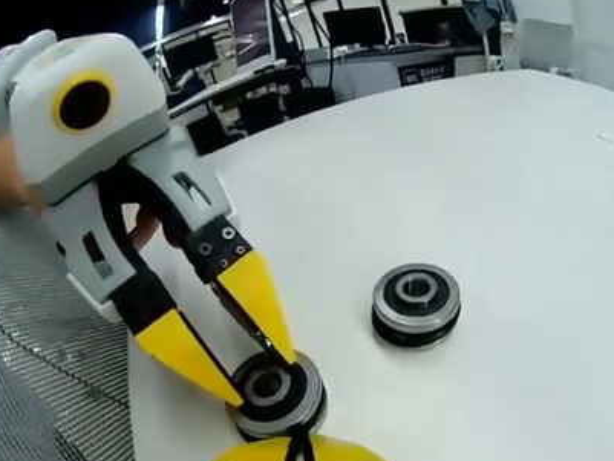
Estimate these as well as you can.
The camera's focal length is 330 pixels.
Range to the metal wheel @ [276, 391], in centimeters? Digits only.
11.8
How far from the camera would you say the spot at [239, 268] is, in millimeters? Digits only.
129
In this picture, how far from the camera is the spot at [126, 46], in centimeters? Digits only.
9.7
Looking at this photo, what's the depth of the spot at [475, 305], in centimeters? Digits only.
14.9
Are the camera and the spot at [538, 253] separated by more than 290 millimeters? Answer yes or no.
No.
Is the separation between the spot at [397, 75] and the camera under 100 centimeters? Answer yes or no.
No.
